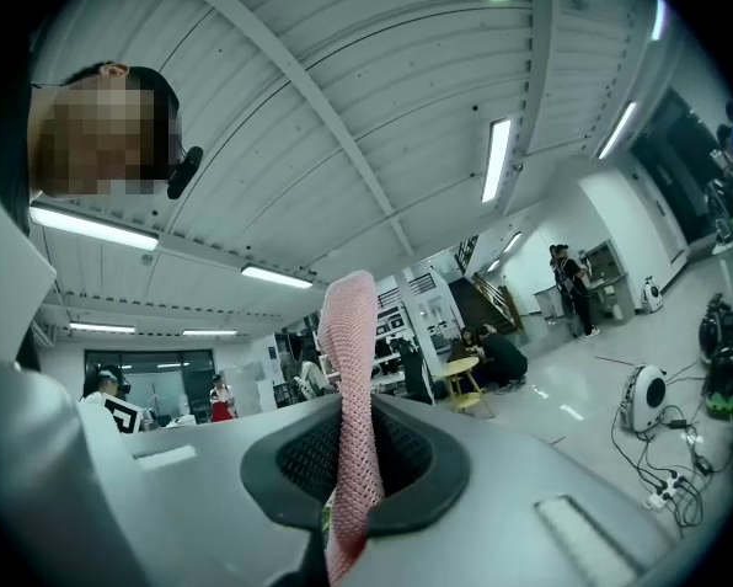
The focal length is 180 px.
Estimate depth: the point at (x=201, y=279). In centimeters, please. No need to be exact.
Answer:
About 221 cm.
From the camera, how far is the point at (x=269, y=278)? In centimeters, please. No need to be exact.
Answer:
About 228 cm.
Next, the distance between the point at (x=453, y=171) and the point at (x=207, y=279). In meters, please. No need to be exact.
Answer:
About 3.77 m.
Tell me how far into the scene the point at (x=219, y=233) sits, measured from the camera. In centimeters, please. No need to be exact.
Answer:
About 171 cm.
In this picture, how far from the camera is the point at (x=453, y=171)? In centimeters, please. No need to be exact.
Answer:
About 205 cm.
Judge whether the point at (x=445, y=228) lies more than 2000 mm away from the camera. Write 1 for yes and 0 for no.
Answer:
1
